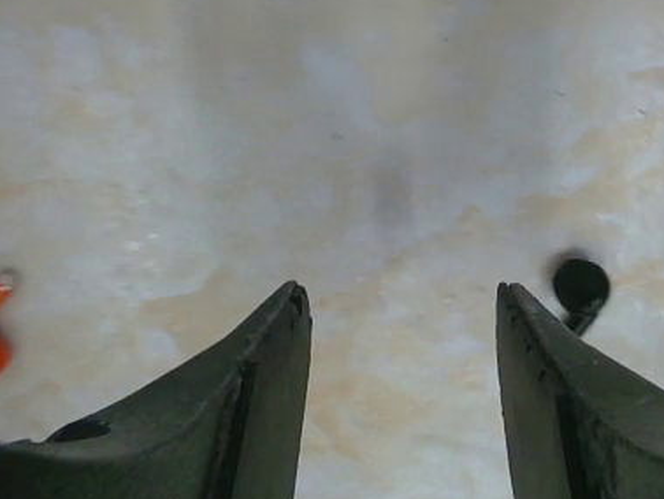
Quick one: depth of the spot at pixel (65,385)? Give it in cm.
21.3 cm
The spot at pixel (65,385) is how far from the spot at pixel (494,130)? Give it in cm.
14.5 cm
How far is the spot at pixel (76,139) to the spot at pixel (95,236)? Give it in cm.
2.7 cm
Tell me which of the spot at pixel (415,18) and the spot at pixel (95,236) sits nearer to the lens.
The spot at pixel (415,18)
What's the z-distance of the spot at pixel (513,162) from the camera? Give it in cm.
18.1 cm
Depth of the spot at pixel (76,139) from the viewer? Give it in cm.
18.6 cm
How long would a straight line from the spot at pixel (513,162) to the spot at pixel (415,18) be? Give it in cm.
4.6 cm
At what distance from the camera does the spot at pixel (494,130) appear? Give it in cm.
17.8 cm
